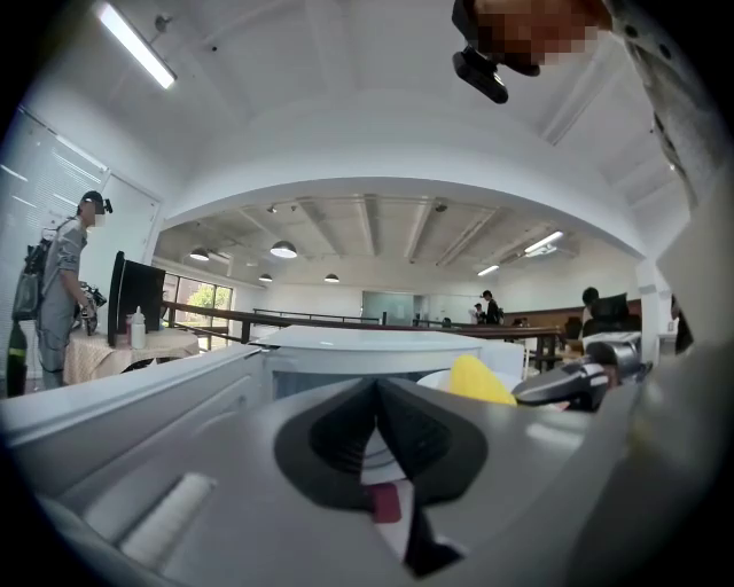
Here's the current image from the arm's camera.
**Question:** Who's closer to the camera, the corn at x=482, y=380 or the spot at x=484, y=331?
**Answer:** corn at x=482, y=380

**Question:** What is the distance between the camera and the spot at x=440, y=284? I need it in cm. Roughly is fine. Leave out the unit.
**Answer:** 511

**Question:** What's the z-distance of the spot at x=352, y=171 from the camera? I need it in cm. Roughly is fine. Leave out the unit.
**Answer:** 125

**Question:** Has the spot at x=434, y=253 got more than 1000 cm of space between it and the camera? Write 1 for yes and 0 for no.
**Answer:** 0

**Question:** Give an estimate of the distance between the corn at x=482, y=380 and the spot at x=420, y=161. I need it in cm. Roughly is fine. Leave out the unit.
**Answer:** 163

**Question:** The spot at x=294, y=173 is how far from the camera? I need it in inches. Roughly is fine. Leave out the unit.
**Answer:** 52

